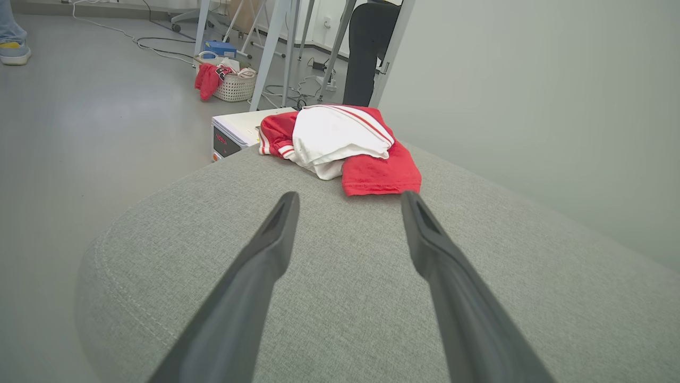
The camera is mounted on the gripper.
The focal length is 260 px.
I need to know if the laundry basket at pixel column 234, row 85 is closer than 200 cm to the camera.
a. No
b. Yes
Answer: b
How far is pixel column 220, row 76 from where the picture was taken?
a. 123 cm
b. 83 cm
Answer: a
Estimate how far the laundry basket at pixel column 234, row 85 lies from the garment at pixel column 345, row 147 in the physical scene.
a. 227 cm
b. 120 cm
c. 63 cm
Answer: b
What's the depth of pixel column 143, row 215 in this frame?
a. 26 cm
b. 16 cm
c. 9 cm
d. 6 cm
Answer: a
